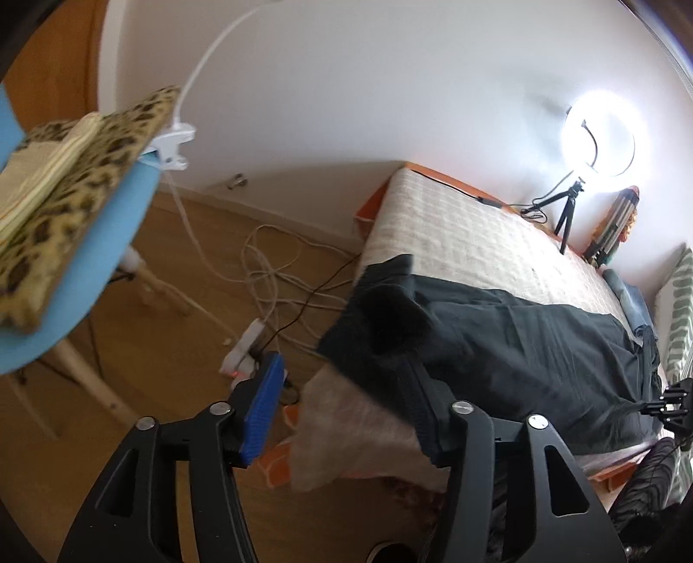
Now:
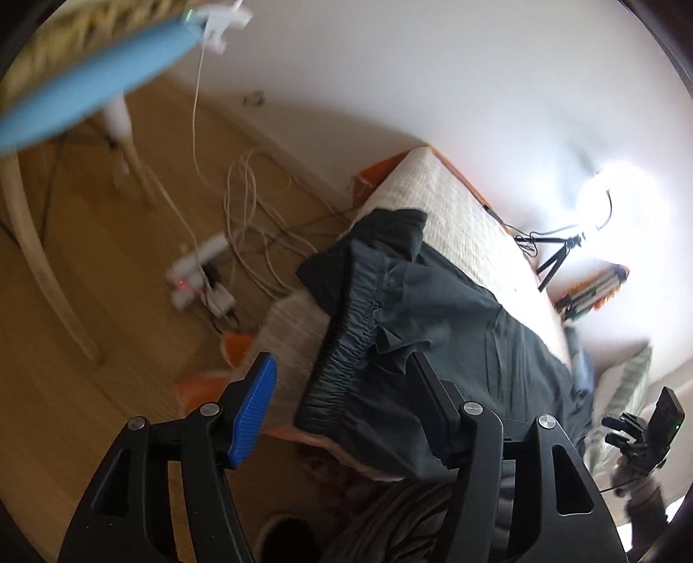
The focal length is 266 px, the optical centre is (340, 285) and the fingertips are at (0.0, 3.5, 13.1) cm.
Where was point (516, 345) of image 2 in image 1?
[542, 330]
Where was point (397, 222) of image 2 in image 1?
[387, 275]
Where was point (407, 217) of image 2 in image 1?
[394, 267]
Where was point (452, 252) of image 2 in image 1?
[454, 269]
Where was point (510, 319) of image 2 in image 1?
[526, 310]
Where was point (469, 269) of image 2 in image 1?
[475, 278]
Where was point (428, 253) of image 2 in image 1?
[426, 285]
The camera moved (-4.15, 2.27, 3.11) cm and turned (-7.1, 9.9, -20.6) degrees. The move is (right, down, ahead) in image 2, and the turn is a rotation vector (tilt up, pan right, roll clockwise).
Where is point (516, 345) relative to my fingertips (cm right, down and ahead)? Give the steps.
In image 1: (542, 330)
Lens distortion: too large to triangulate
Estimated depth: about 26.6 cm
Right of the camera: about 21.2 cm
Down from the camera: about 7.3 cm
Offset = (right, down, depth) - fingertips = (21.2, 7.3, 26.6) - (0.0, 3.5, 13.1) = (21.2, 3.8, 13.5) cm
If I closed now, would that point be between the fingertips? no
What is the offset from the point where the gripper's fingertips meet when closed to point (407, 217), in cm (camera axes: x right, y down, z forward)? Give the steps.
In image 1: (394, 267)
Lens distortion: small
With the camera's turn undone = (394, 267) rotated by (7.1, -9.9, 20.6) degrees = (357, 247)
Shift in x = 357 - 407 = -50 px
Pixels from centre = 357 - 340 = 17 px
Depth = (focal length * move right - pixels from centre * move ahead) / shift = (266 * (-4.15) - 17 * 3.11) / (-50) = (-1103.9 - 52.87) / (-50) = -1156.77 / (-50) = 23.1 cm
Right of the camera: about 6.1 cm
Down from the camera: about -6.2 cm
Offset = (right, down, depth) - fingertips = (6.1, -6.2, 23.1) - (0.0, 3.5, 13.1) = (6.1, -9.7, 10.0) cm
If I closed now, would that point be between the fingertips? no
